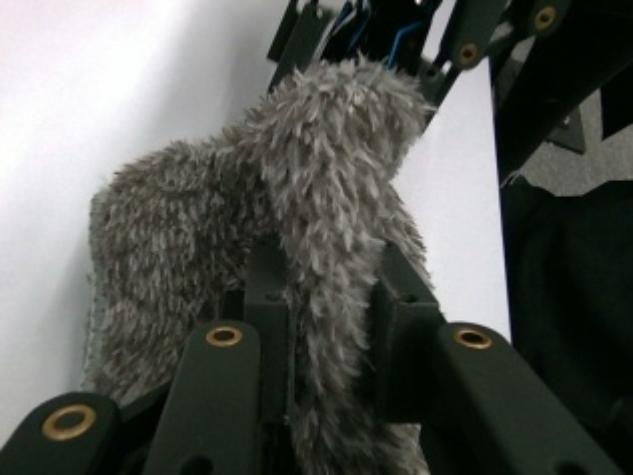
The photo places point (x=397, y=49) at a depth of 15 centimeters.
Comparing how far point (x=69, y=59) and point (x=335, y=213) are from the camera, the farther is point (x=69, y=59).
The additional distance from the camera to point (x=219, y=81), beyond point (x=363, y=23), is 5 centimeters.
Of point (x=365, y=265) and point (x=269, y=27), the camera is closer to point (x=365, y=265).
